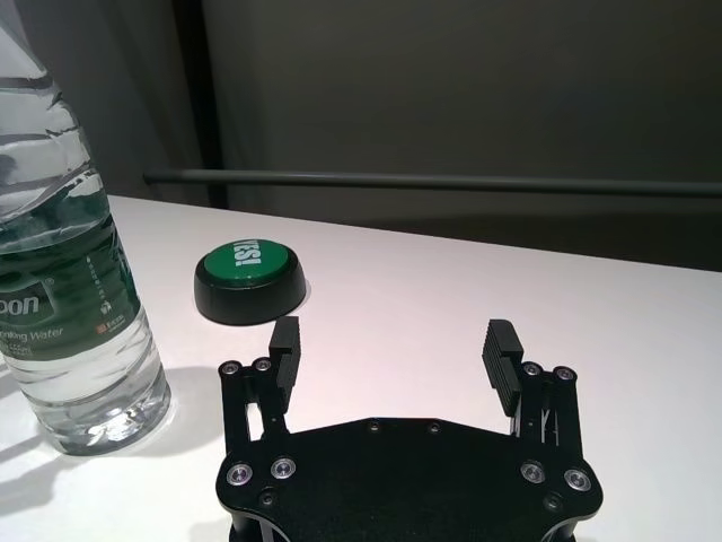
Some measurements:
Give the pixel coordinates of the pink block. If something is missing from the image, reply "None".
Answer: None
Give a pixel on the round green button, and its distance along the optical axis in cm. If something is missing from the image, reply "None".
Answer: (x=249, y=281), 31.7 centimetres
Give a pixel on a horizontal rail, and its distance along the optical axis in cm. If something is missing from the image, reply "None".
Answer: (x=451, y=184), 73.9 centimetres
